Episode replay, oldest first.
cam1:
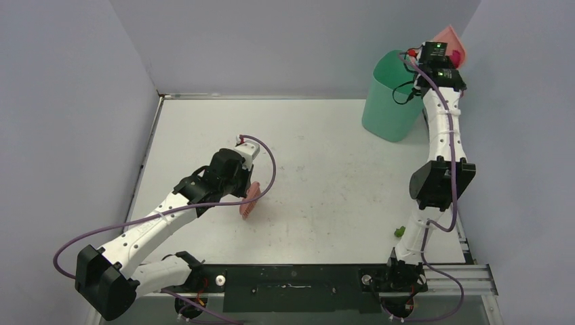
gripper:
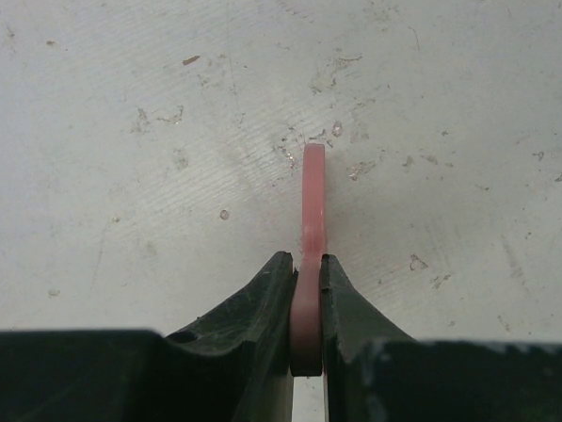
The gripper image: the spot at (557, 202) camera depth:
276 mm
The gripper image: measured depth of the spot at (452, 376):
31 mm
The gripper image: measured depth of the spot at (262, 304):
95 mm
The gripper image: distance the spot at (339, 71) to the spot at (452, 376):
277 mm
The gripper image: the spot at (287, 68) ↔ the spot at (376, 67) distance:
62 mm
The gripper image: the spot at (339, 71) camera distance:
283 mm
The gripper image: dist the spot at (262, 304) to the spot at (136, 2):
274 mm
